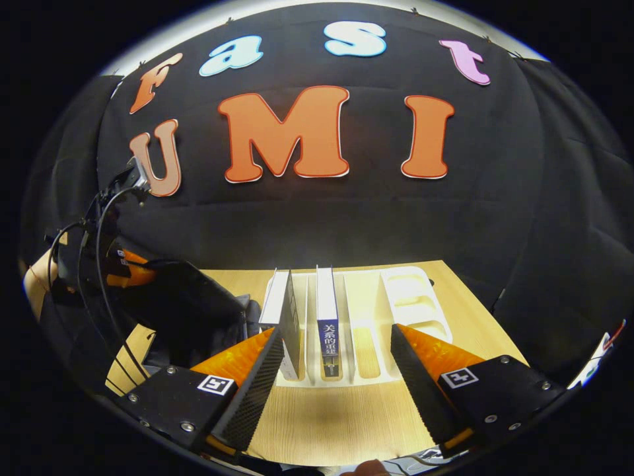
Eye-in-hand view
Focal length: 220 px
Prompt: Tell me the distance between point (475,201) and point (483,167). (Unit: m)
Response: Around 0.153 m

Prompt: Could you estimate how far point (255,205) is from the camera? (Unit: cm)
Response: Around 65.6 cm

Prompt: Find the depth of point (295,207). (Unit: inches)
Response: Around 25.8 in

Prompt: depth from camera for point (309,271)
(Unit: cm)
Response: Around 78.4 cm

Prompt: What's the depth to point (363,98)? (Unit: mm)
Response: Around 449 mm

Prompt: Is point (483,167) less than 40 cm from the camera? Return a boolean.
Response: False

